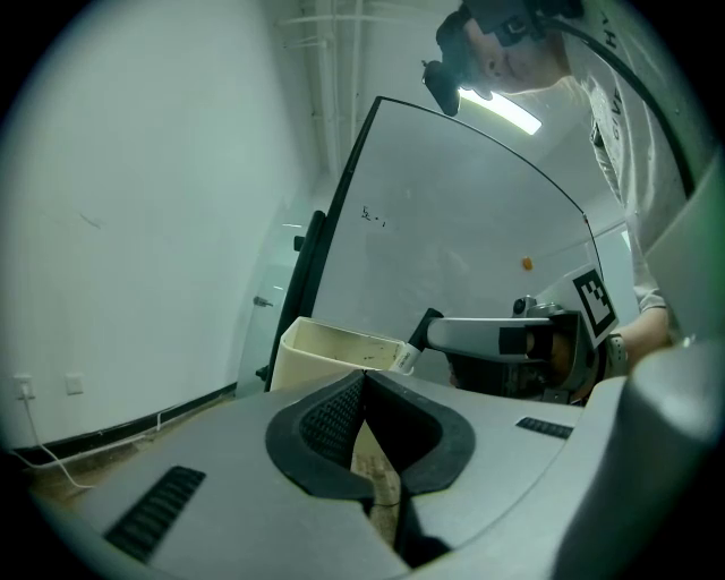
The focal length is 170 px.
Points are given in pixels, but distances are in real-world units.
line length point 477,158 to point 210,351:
2.146 meters.
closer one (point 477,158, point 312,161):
Point 477,158.
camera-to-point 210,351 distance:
1.193 meters.
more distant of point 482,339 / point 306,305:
Point 306,305.
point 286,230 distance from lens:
2.147 meters.
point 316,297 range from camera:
0.250 meters.
